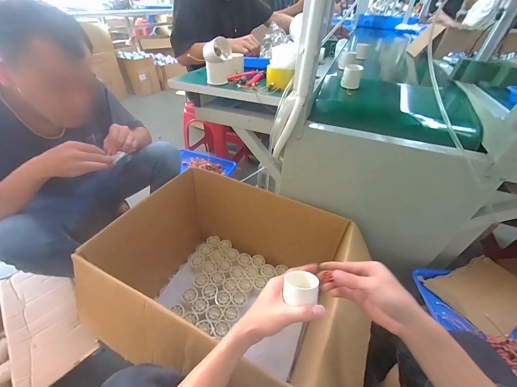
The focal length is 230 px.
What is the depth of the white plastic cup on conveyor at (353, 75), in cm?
68.1
